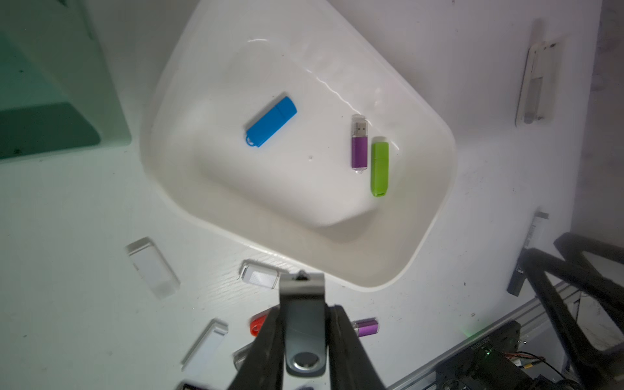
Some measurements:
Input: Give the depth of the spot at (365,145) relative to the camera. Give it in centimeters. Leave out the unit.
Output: 23.7
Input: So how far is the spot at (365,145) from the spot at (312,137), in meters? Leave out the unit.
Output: 0.059
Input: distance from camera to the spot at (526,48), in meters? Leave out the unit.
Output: 0.289
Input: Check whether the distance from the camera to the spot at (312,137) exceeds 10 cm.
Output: yep
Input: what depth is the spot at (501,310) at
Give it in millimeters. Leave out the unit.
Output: 413
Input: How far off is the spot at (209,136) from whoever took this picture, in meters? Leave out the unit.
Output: 0.195
